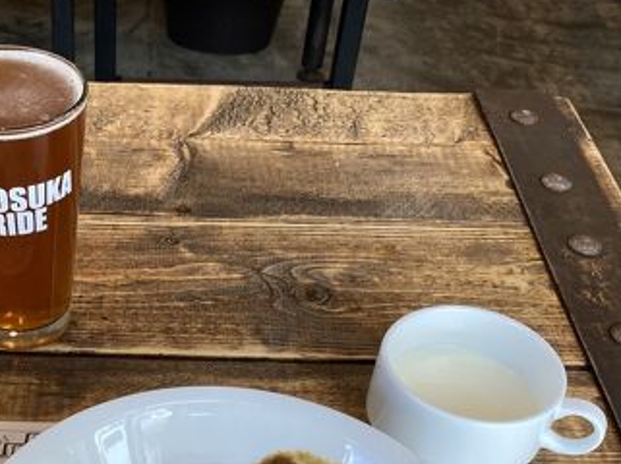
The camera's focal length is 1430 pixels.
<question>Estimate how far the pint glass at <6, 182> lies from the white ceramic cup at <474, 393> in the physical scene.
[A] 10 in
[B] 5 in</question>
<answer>A</answer>
